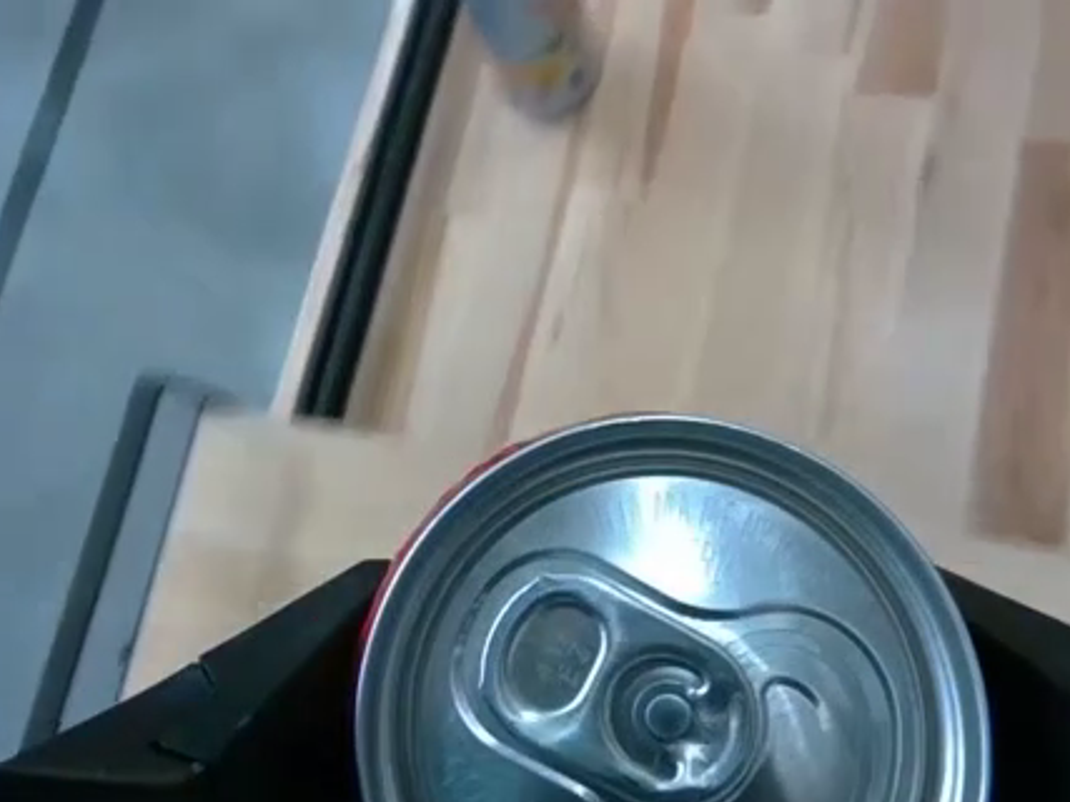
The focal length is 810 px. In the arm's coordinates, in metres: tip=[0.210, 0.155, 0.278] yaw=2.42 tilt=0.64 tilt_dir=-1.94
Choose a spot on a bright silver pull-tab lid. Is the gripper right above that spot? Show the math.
Bright silver pull-tab lid: pixel (672, 675)
Going straight down, the gripper lands at: (638, 599)
Offset right in the picture: about 0.008 m
Offset up in the picture: about -0.009 m
Picture right, in the arm's axes = (cos(yaw), sin(yaw)) = (cos(2.42), sin(2.42)) = (-0.751, 0.661)
Picture up, in the arm's axes = (-sin(yaw), cos(yaw)) = (-0.661, -0.751)
Move = offset right * picture right + offset up * picture up = 0.008 * (-0.751, 0.661) + (-0.009) * (-0.661, -0.751) = (0.000, 0.012) m
Goal = tip + move = (0.210, 0.155) + (0.000, 0.012) = (0.210, 0.167) m
Distance to move = sqrt(0.000^2 + 0.012^2) = 0.012 m
Lined up (within 0.02 m)? 0.012 < 0.02, so yes
